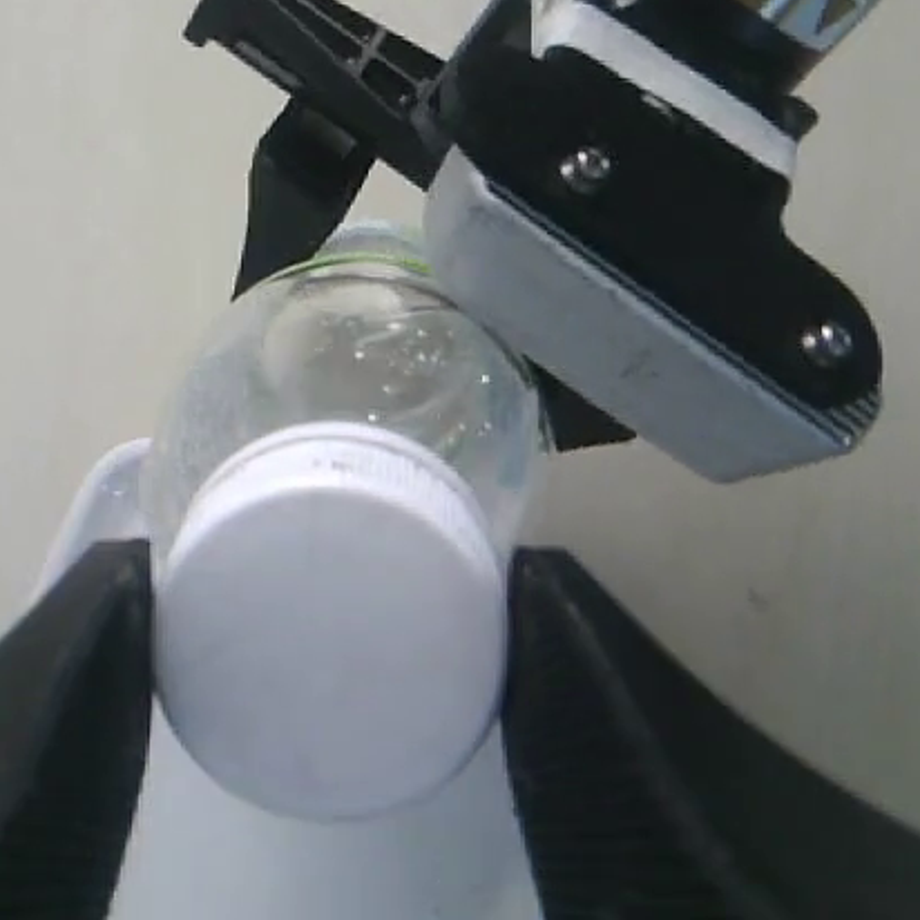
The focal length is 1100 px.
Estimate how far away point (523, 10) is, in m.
0.189
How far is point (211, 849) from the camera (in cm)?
6.5
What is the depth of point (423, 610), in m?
0.107
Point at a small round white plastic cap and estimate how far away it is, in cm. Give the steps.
Location: (329, 595)
Edges: (157, 620), (505, 620)
Span in the image = 505 - 157 = 348 px
True span ≈ 3.5 cm
Distance from the camera = focal length × true span / span in the image = 1100 × 3.5 / 348 = 11.1 cm
